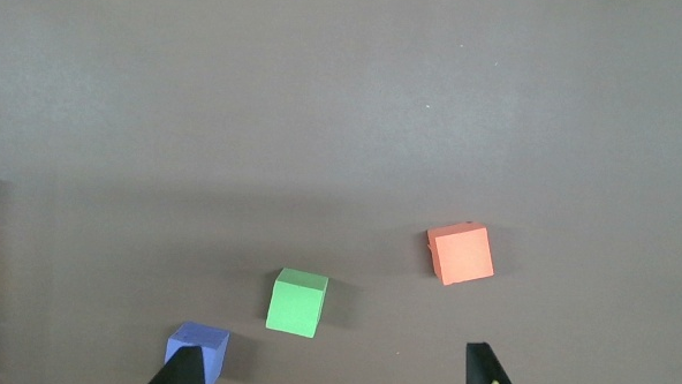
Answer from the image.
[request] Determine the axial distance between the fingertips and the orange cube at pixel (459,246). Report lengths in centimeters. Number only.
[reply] 35.3
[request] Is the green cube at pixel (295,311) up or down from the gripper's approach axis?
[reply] down
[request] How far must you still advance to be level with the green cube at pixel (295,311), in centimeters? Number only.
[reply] 35.2
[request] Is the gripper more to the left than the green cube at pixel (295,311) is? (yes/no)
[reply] No
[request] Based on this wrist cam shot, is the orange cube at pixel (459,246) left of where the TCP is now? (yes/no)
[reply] No
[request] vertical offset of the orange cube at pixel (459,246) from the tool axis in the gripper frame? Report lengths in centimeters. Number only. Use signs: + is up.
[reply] -5.0
